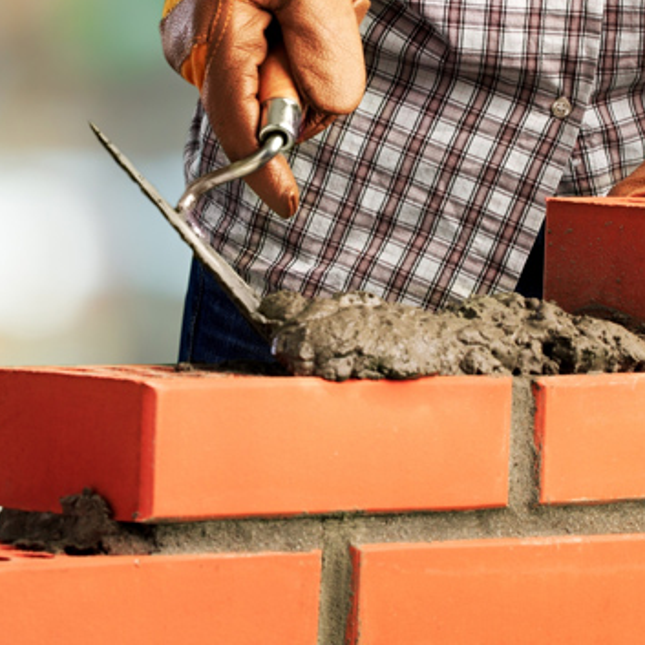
Input: The trowel at (271, 148): how wide? I need it in cm. Leave out the unit.
Output: 11.8
Input: Depth reading at the red brick at (236, 441)? I need it in cm. Leave out the unit.
Output: 86.7
